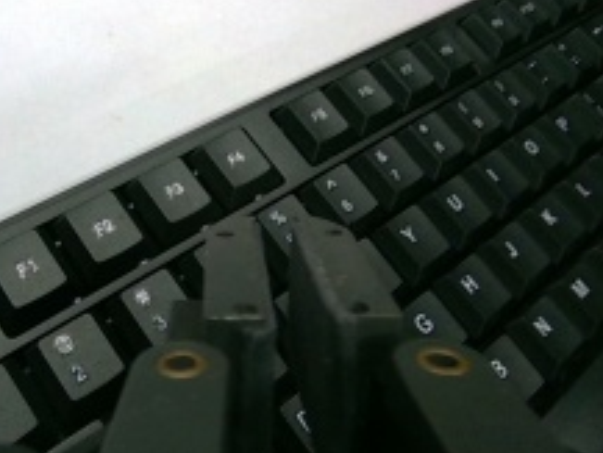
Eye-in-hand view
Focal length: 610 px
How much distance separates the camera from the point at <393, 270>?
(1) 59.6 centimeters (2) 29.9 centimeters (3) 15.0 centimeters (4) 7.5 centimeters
3
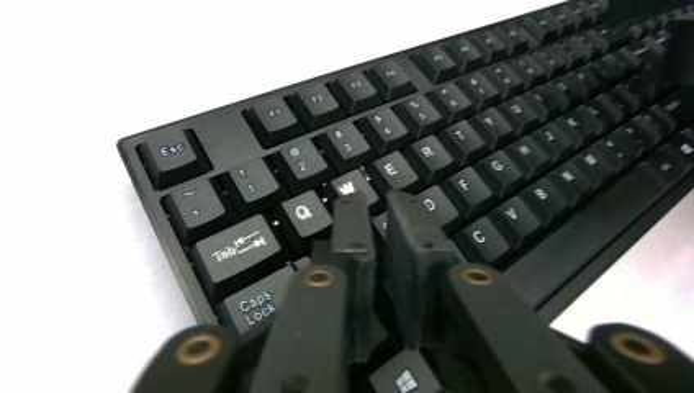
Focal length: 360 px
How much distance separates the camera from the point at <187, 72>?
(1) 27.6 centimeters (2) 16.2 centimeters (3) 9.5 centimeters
2
